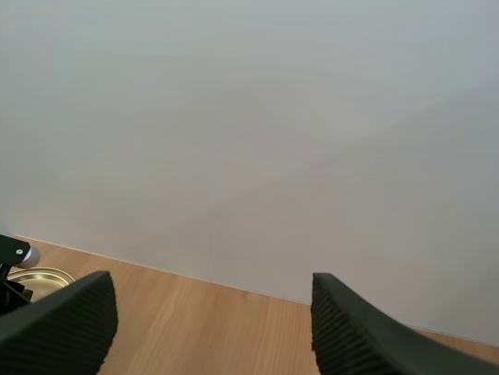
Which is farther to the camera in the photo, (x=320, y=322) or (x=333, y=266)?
(x=333, y=266)

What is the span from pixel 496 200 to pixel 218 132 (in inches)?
15.50

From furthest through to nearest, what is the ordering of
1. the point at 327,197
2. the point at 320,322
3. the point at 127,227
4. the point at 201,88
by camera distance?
the point at 127,227
the point at 327,197
the point at 201,88
the point at 320,322

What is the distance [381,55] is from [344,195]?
0.203 metres

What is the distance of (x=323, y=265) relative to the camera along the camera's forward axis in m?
0.608

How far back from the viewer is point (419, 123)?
44.4 cm

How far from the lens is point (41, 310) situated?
8.2 centimetres

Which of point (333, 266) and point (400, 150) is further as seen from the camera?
point (333, 266)

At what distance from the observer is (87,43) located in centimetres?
49.1

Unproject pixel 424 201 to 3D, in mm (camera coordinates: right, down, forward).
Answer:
(248, 20, 499)

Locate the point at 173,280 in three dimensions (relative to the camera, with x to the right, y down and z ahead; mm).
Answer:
(-150, 183, 697)

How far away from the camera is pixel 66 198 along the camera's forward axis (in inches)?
26.42

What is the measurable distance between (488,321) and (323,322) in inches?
25.45

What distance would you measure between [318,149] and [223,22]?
0.206m

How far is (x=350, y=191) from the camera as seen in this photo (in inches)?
20.43

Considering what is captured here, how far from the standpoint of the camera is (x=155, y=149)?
56.0 centimetres

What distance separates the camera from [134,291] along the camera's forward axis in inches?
26.26

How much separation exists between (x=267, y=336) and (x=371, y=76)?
0.441 meters

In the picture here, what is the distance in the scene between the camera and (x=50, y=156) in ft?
2.040

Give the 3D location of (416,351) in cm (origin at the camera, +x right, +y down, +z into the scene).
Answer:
(3.1, 3.1, 6.6)

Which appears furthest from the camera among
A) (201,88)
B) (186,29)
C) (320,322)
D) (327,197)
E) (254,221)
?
(254,221)

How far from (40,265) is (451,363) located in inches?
31.41
